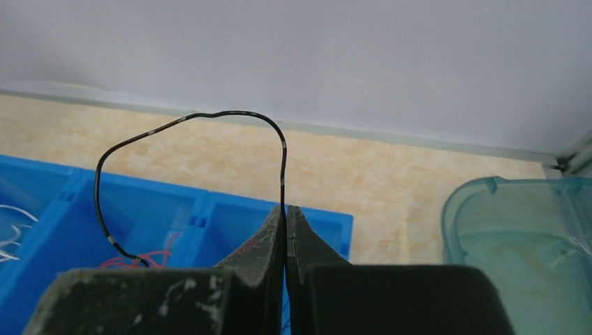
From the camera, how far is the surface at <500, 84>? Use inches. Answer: 16.2 inches
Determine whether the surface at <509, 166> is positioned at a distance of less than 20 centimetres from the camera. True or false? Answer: False
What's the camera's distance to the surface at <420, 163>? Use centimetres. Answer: 47.2 centimetres
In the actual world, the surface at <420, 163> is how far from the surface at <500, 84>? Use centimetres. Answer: 15.1 centimetres
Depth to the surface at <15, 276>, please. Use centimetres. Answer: 27.2 centimetres
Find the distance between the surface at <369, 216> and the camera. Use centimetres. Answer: 42.2 centimetres
